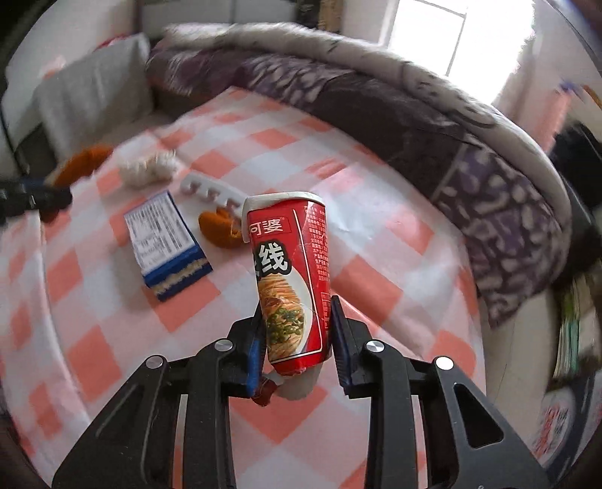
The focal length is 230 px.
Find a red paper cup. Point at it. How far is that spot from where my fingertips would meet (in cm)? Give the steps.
Where the fingertips would meet: pixel (303, 310), depth ~ 12.9 cm
Red paper cup: pixel (285, 226), depth ~ 10.3 cm
Forward = object depth - fingertip depth = 10.3 - 12.9 = -2.6 cm
Right of the fingertips ~ -0.8 cm
Down from the fingertips ~ -4.5 cm
Distance = sqrt(forward**2 + right**2 + down**2) = sqrt((-2.6)**2 + (-0.8)**2 + (-4.5)**2) = 5.3 cm
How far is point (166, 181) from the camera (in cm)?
24.9
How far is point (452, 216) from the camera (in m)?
0.313
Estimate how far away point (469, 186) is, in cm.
27.9
